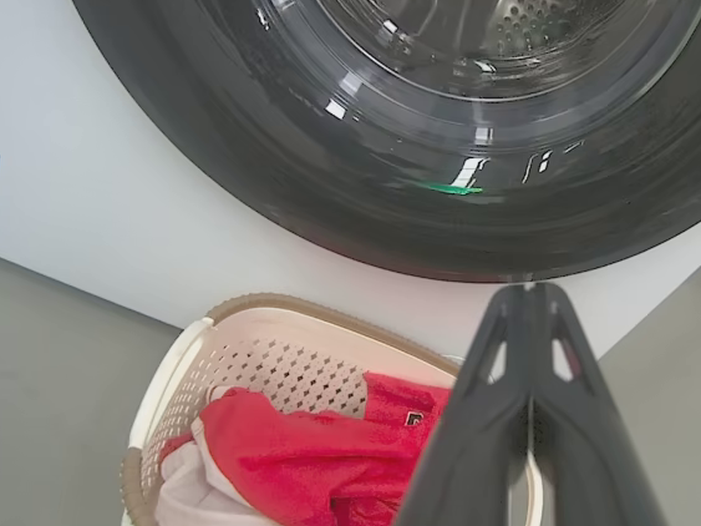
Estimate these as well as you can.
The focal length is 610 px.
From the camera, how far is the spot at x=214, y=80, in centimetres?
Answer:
approx. 44.0 cm
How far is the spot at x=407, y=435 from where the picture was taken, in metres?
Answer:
approx. 0.552 m
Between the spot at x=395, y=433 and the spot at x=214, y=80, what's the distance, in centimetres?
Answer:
approx. 32.5 cm
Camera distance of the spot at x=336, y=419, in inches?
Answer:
approx. 23.3 in
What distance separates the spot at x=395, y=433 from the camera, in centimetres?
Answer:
approx. 55.7 cm
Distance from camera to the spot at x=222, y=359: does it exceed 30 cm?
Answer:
yes
